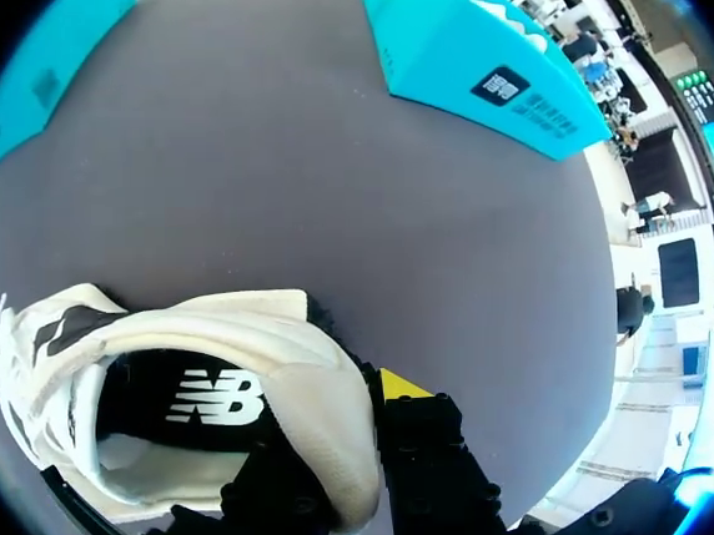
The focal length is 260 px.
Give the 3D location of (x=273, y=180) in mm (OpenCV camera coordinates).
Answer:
(-60, -64, 178)

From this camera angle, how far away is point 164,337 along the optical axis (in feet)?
0.251

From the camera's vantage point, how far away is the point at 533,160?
1.041 ft

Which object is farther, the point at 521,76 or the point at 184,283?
the point at 521,76

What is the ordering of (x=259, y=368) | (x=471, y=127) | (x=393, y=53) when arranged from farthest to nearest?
1. (x=471, y=127)
2. (x=393, y=53)
3. (x=259, y=368)

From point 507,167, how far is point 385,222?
0.690 ft

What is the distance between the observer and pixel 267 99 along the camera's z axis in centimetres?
18.4

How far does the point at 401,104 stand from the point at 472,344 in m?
0.249

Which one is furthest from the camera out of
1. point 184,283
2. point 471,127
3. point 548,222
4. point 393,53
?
point 548,222

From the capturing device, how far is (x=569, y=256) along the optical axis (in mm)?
317

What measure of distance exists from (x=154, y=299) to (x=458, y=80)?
0.323 m

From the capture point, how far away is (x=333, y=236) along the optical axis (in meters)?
0.187

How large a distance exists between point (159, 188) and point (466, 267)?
264mm

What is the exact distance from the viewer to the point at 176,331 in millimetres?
77

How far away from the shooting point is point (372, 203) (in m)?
0.202

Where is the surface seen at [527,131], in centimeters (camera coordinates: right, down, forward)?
(23.9, -19.5, 27.8)

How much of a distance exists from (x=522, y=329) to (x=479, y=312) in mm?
78

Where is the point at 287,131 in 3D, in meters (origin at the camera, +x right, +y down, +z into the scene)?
(-0.056, -0.110, 0.186)

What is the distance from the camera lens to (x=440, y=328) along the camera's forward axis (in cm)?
20.7

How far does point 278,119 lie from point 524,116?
11.54 inches

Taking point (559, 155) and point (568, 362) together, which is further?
point (559, 155)

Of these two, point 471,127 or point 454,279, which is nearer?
point 454,279

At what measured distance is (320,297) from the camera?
0.177 metres
